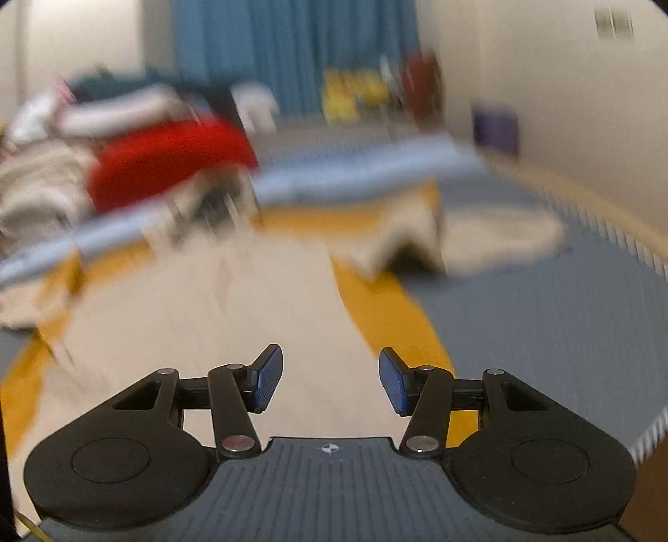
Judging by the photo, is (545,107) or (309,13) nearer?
(545,107)

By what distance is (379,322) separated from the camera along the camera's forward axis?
34.2 centimetres

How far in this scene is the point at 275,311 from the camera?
1.228ft

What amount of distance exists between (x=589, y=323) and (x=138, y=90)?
1366 millimetres

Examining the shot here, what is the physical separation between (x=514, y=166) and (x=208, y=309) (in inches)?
37.50

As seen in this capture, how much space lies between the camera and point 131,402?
0.068 metres

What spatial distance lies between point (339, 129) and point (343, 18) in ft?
3.425

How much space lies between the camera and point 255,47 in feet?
5.180

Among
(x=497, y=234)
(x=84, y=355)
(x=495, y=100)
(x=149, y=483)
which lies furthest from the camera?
(x=495, y=100)

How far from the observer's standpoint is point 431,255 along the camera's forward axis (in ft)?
1.434

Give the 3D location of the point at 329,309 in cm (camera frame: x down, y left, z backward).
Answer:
(3.9, 0.2, -37.0)

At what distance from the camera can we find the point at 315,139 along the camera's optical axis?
1.406 meters

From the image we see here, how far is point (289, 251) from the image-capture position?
49.8 cm

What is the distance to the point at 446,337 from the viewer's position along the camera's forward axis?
0.315 m

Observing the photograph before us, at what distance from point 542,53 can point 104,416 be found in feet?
4.996

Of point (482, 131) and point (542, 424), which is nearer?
point (542, 424)

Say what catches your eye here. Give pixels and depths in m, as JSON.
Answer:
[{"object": "shirt", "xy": [209, 317], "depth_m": 0.375}]

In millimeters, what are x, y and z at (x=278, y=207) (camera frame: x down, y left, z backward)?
(-150, 114, -667)
